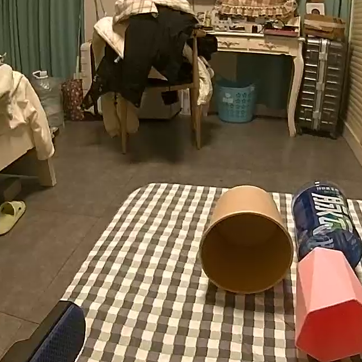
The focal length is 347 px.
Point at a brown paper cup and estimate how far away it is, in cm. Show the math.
Position in the image: (244, 246)
Opposite edges: (200, 259), (284, 223)
Apparent size = √((284 − 200)² + (259 − 223)²) = 91 px
True size ≈ 9.4 cm
Distance from the camera = focal length × true size ÷ apparent size = 347 × 9.4 ÷ 91 = 35.8 cm
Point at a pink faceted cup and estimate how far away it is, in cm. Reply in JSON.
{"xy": [330, 311], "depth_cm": 23.7}
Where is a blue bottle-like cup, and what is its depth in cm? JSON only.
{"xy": [325, 221], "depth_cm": 33.1}
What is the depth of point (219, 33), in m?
2.148
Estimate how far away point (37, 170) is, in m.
1.538
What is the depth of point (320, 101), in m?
2.267
